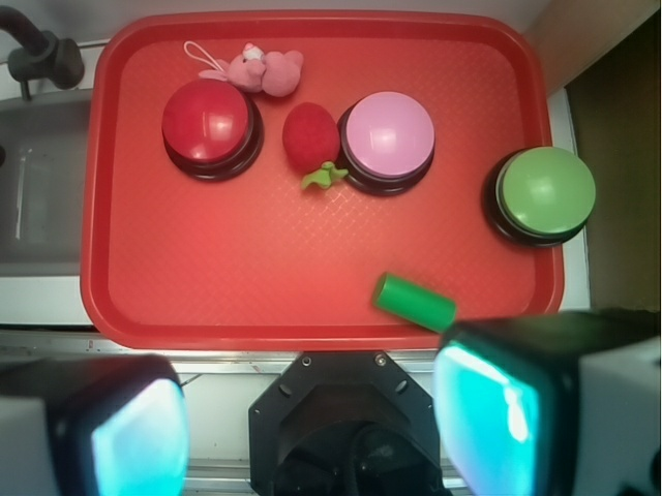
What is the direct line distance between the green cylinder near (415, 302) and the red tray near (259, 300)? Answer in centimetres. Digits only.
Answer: 13
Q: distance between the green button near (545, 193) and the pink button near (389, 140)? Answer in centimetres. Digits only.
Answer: 13
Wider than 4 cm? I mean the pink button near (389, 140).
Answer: yes
